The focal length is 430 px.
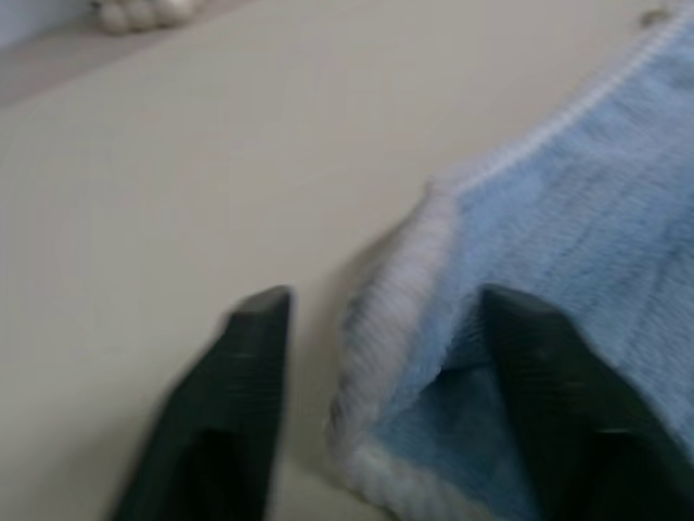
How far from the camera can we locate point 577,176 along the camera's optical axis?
11.8 cm

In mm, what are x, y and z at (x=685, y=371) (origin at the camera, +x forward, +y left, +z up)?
(88, -71, -24)

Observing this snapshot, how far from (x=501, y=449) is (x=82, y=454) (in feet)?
0.306

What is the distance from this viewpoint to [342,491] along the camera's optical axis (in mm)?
78

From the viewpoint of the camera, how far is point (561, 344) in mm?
71

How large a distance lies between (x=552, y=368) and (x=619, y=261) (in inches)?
2.04

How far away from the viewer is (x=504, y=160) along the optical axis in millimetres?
124

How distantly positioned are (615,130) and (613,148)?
12 millimetres

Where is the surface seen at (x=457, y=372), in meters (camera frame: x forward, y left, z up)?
(0.092, -0.024, -0.024)

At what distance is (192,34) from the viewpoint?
34.0cm

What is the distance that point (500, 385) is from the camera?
8.2 centimetres

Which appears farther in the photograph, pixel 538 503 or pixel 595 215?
pixel 595 215

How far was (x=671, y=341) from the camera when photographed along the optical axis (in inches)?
3.64

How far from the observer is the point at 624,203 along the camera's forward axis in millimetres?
108

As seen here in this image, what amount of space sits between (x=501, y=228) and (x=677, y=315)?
44mm

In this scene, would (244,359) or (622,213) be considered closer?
(244,359)

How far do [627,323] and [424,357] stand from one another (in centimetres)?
4.9

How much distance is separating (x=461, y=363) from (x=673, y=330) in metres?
0.049

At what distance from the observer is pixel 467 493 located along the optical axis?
0.260ft

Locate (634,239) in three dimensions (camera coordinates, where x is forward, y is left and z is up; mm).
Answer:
(104, -71, 5)
